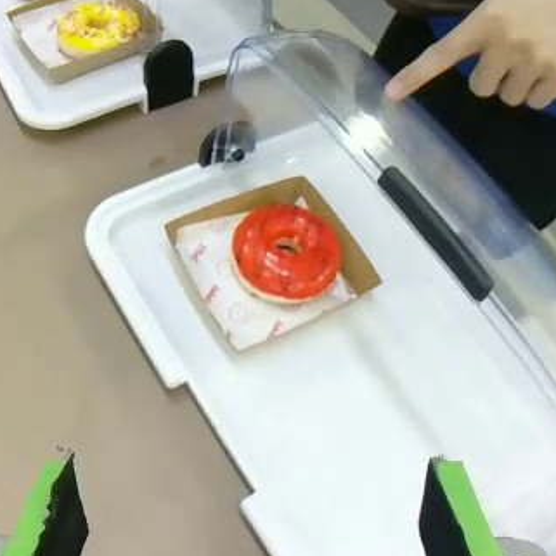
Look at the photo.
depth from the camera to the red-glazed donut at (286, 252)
~51.7 centimetres.
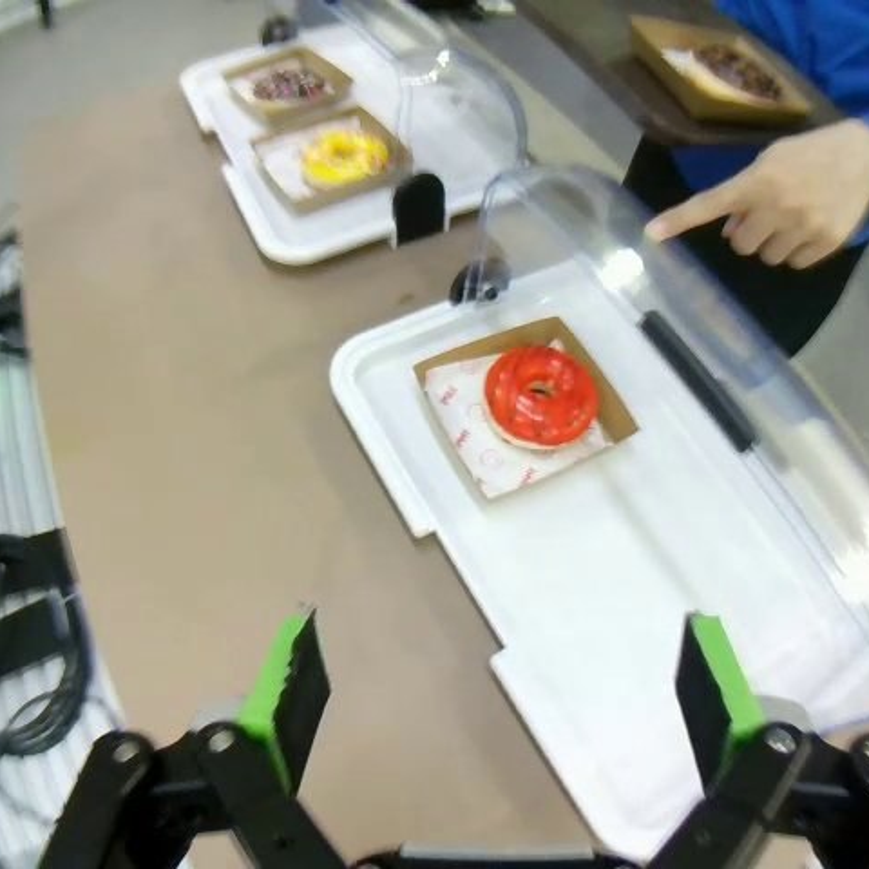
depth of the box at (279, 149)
~67.1 centimetres.
